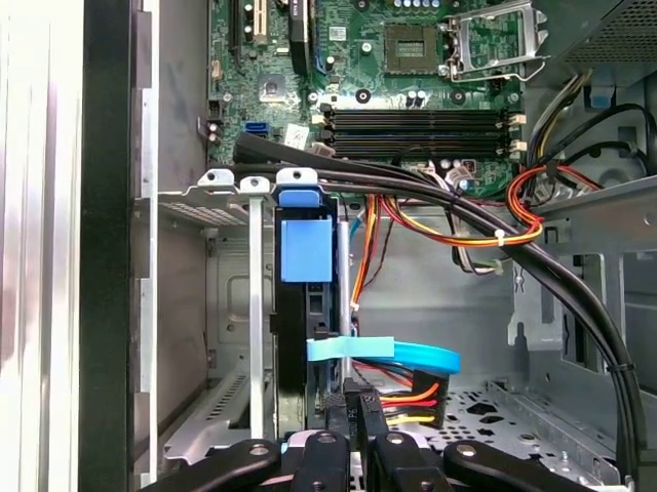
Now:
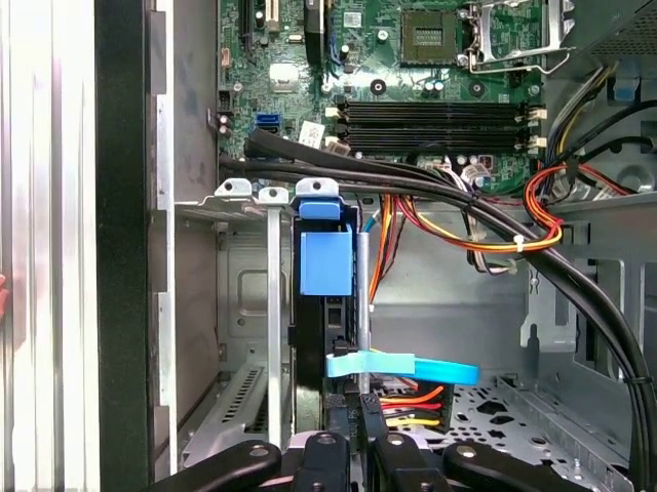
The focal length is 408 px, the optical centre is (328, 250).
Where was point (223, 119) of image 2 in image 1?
[212, 127]
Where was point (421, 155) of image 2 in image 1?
[406, 160]
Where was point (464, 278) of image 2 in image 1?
[452, 282]
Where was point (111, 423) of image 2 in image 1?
[90, 409]
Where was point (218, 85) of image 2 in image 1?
[208, 95]
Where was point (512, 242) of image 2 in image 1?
[493, 236]
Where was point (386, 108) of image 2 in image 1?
[371, 115]
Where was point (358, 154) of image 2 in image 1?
[344, 158]
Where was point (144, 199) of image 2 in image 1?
[128, 187]
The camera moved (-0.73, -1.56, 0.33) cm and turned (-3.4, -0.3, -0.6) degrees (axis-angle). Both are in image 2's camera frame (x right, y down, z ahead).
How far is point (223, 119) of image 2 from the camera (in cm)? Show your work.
Same point in image 1: (212, 127)
Lens distortion: small
Corrected for the turn = (212, 127) rotated by (3.4, 0.3, 0.6) degrees = (213, 99)
Parallax in y = 99 - 119 = -20 px
Pixels from centre = 99 - 250 = -151 px
Depth = (focal length · move down - pixels from centre · move ahead) / parallax = (408 · (-1.56) - (-151) · 0.33) / (-20) = (-636.48 - (-49.83)) / (-20) = -586.65 / (-20) = 29.3 cm
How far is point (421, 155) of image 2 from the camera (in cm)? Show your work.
Same point in image 1: (406, 160)
Lens distortion: small
Corrected for the turn = (406, 160) rotated by (3.4, 0.3, 0.6) degrees = (410, 135)
Parallax in y = 135 - 155 = -20 px
Pixels from centre = 135 - 250 = -115 px
Depth = (focal length · move down - pixels from centre · move ahead) / parallax = (408 · (-1.56) - (-115) · 0.33) / (-20) = (-636.48 - (-37.95)) / (-20) = -598.53 / (-20) = 29.9 cm
